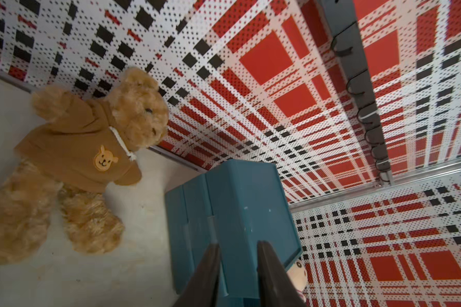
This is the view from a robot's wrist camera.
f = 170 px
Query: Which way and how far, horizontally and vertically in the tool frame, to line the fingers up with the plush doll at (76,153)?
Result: left 23.0cm, down 2.5cm
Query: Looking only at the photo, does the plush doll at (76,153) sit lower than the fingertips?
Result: no
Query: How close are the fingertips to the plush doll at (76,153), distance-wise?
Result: 28.1cm
